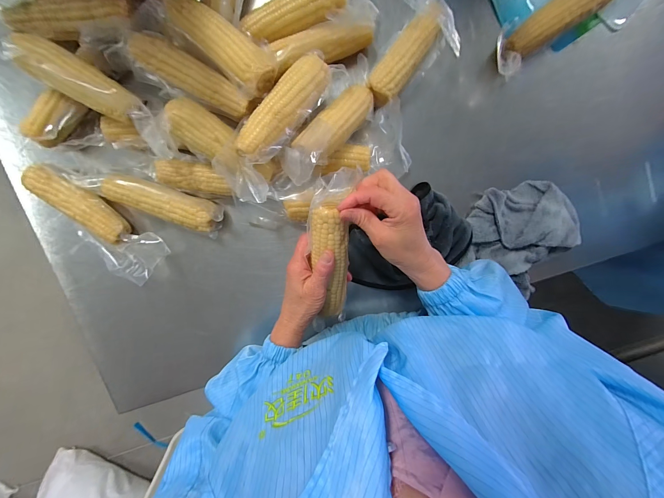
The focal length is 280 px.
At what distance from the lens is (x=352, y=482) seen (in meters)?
0.18

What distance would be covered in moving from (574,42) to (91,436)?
229.2cm

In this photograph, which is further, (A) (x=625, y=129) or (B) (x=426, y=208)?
(A) (x=625, y=129)

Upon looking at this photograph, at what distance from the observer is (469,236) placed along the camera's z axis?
44.2 cm

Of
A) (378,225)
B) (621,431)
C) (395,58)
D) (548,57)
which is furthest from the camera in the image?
(548,57)

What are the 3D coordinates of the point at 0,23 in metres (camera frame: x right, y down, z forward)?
(-0.460, -0.312, 0.391)

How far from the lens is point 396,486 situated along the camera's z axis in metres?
0.19

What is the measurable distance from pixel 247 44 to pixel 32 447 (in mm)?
2202

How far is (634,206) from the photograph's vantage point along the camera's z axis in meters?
0.55

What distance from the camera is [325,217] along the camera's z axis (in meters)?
0.32

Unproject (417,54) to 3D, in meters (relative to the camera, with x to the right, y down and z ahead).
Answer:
(0.123, -0.279, 0.404)

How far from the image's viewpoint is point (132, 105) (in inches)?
14.00

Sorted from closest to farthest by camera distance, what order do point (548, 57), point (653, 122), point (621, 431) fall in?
point (621, 431)
point (548, 57)
point (653, 122)

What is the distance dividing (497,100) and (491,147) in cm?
7.5

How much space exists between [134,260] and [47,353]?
1648 millimetres

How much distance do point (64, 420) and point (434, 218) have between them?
2053 millimetres

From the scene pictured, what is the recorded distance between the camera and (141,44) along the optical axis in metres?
0.34

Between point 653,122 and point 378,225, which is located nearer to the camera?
point 378,225

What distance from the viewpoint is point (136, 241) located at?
441 mm

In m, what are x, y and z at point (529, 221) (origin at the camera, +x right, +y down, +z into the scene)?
(0.310, -0.043, 0.444)

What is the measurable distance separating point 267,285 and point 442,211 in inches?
12.43

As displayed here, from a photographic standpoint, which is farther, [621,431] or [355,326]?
[355,326]

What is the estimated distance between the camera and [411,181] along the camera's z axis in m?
0.47
